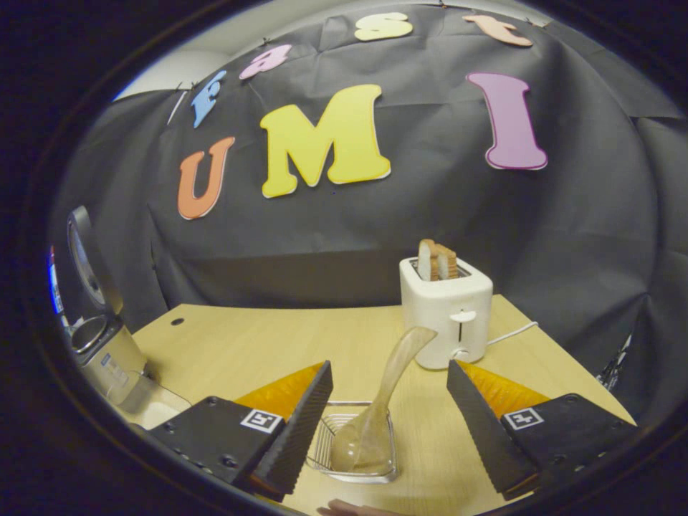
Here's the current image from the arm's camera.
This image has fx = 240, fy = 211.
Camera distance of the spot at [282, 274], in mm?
628 millimetres
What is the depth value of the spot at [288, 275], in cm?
62.4 centimetres
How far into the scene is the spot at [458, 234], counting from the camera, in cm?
46.6 centimetres
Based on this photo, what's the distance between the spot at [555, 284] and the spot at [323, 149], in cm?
66.8 centimetres
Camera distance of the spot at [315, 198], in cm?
55.0 centimetres
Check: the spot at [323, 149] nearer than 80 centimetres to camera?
yes
